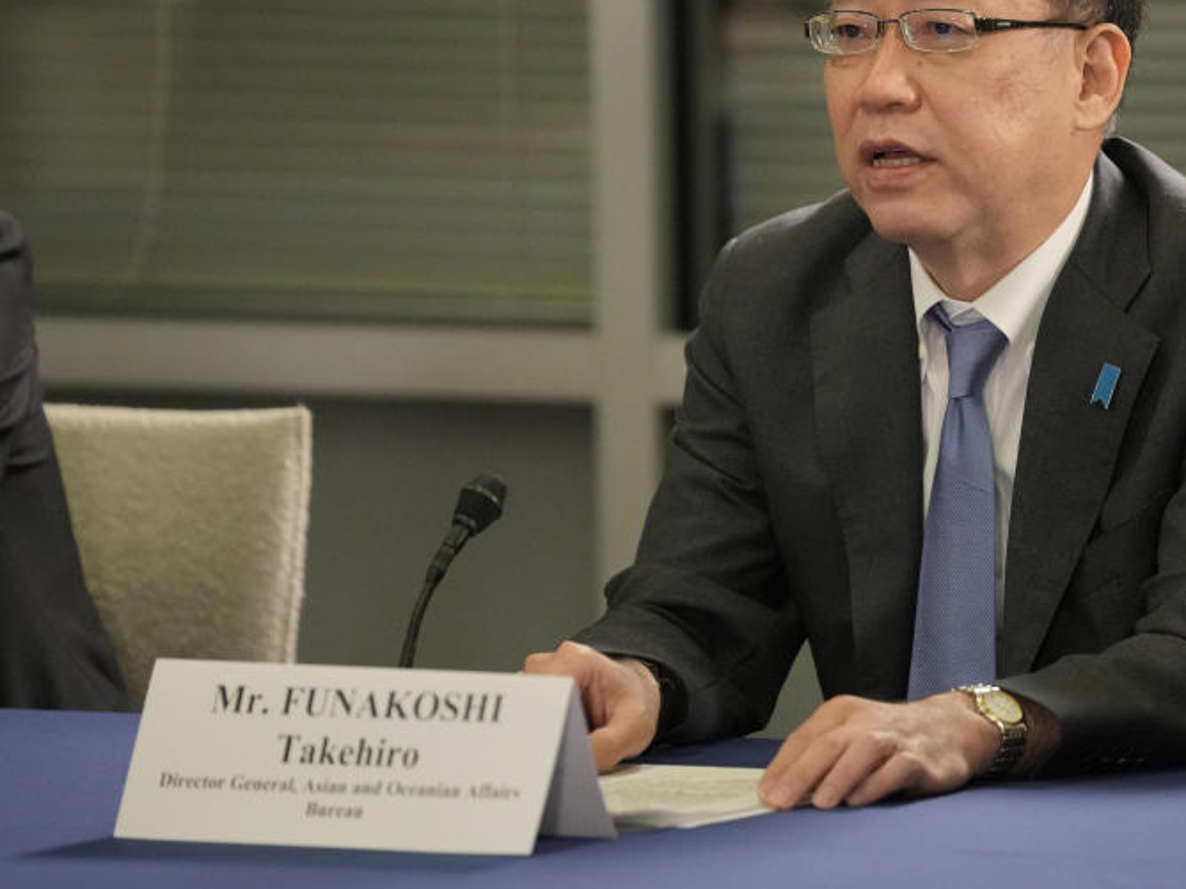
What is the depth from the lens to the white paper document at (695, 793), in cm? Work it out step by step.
Opposite edges: (602, 796), (758, 793)
Physical size across the view ≈ 11.1 cm
Apparent size = sqrt((758 - 602)^2 + (796 - 793)^2) = 156 px
Focal length ≈ 7680 px
Distance from the camera = focal length * physical size / apparent size = 7680 * 11.1 / 156 = 546.5 cm
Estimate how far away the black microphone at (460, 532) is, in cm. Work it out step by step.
Opposite edges: (491, 475), (409, 668)
Physical size across the view ≈ 15.6 cm
Apparent size = sqrt((491 - 409)^2 + (668 - 475)^2) = 210 px
Distance from the camera = focal length * physical size / apparent size = 7680 * 15.6 / 210 = 570.5 cm
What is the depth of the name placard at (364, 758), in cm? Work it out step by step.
Opposite edges: (131, 748), (597, 770)
Physical size across the view ≈ 32.5 cm
Apparent size = sqrt((597 - 131)^2 + (770 - 748)^2) = 467 px
Distance from the camera = focal length * physical size / apparent size = 7680 * 32.5 / 467 = 534.5 cm
